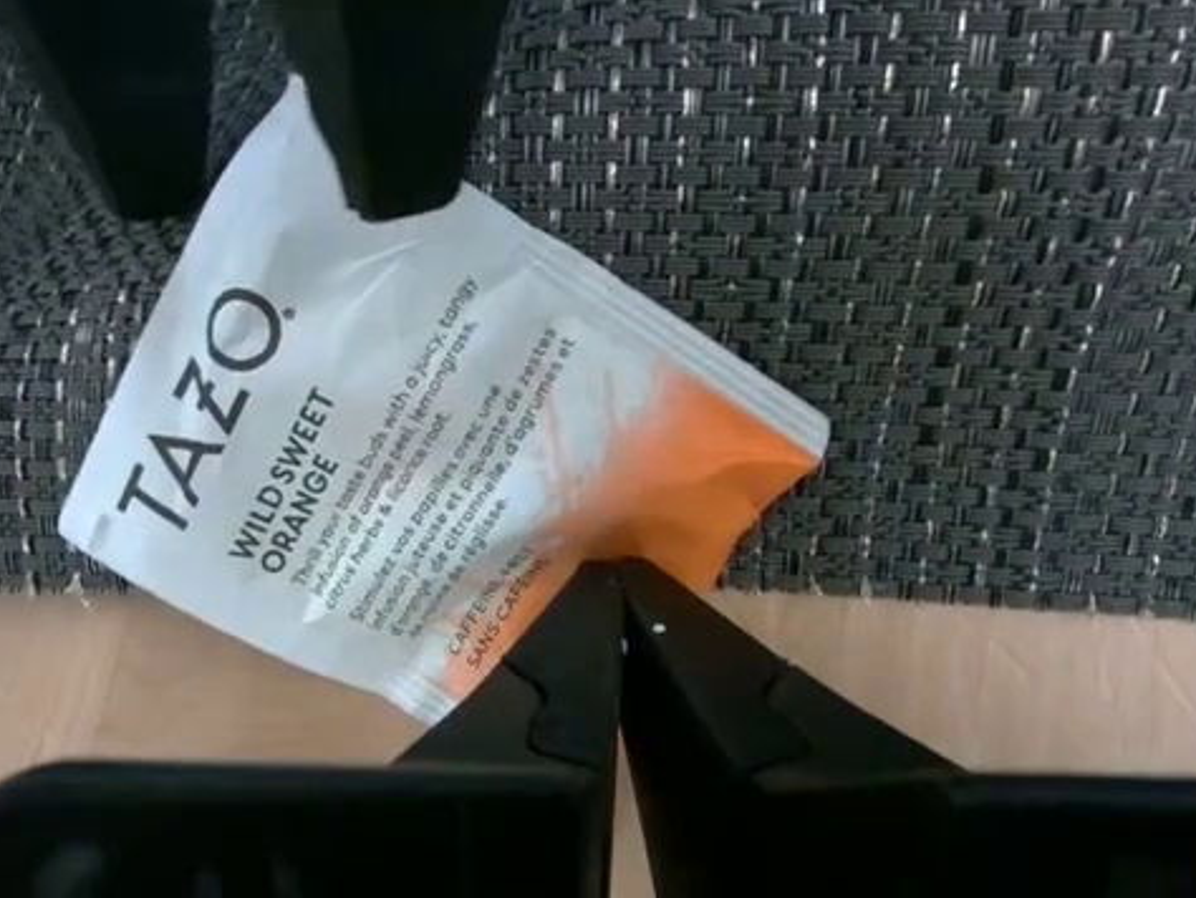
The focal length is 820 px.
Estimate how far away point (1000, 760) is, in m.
0.105
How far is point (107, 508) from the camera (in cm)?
11.5
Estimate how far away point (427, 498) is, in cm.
11.1
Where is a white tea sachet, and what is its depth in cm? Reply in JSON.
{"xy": [382, 419], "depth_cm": 11.0}
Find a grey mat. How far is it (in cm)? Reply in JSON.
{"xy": [1010, 268], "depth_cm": 11.6}
